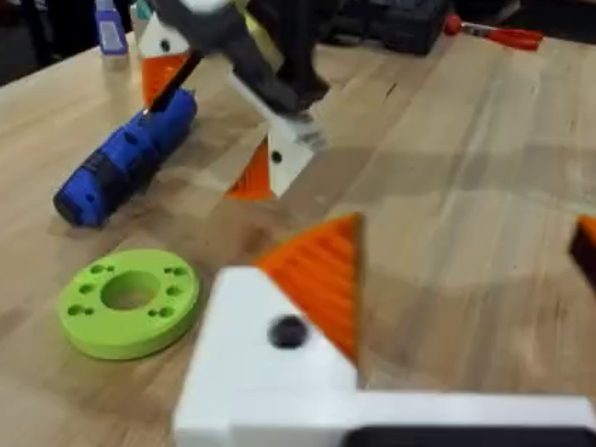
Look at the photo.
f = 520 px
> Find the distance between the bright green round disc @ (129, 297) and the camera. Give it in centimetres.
36.7 cm
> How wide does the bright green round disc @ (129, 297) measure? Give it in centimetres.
8.7 cm
